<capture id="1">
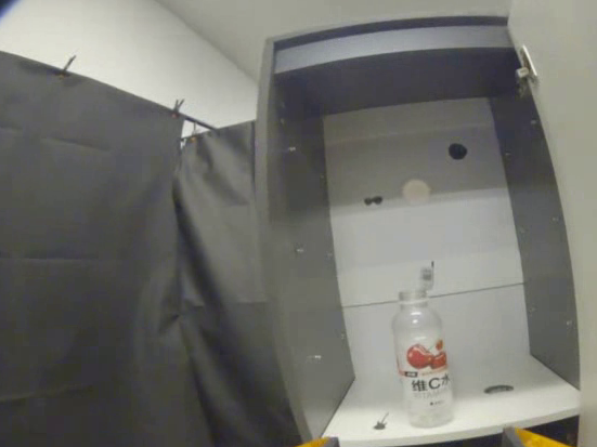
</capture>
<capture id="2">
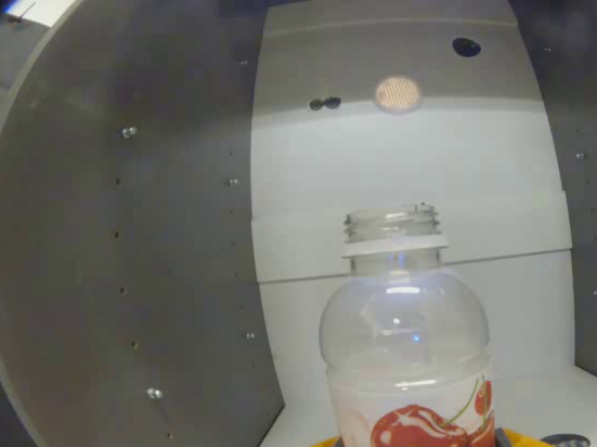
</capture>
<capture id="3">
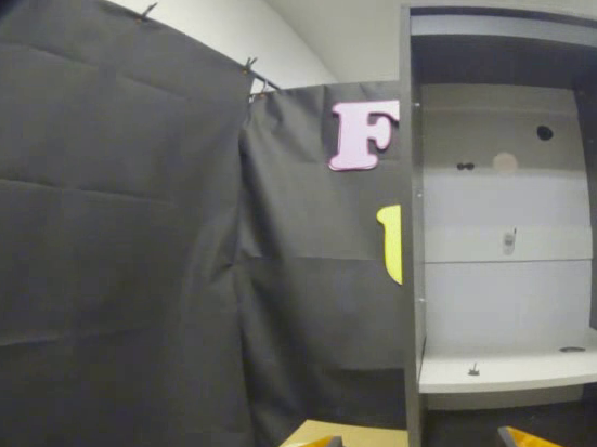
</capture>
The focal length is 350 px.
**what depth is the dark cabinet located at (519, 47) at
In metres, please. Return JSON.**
{"value_m": 0.431}

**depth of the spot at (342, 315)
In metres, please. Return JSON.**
{"value_m": 1.017}

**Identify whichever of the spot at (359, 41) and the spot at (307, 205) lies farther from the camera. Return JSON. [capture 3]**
{"value": "spot at (359, 41)"}

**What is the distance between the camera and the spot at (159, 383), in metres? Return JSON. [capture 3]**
{"value_m": 0.834}

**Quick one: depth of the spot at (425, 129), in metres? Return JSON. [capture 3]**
{"value_m": 0.691}

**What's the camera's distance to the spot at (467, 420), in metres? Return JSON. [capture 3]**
{"value_m": 0.527}

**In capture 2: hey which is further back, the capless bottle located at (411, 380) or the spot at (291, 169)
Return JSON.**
{"value": "spot at (291, 169)"}

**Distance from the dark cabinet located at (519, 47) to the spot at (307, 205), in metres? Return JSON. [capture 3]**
{"value_m": 0.834}

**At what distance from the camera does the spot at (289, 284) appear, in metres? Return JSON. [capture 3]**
{"value_m": 1.086}

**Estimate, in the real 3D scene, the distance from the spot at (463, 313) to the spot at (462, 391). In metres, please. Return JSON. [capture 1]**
{"value_m": 0.190}

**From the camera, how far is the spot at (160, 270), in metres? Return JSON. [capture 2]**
{"value_m": 0.212}

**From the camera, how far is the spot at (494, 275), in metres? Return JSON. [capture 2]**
{"value_m": 0.322}

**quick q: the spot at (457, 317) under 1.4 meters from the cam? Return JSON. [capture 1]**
{"value": true}

